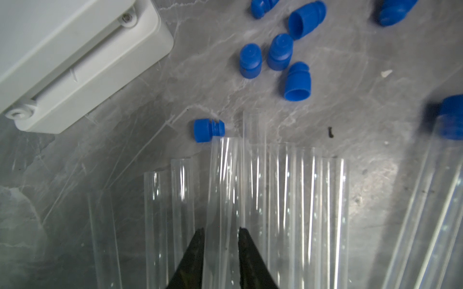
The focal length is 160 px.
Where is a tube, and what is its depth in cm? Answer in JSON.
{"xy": [221, 267], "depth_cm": 11.4}
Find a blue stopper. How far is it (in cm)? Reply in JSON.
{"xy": [280, 52], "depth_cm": 9.9}
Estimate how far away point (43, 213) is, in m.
0.150
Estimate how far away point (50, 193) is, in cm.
14.9
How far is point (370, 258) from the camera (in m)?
0.097
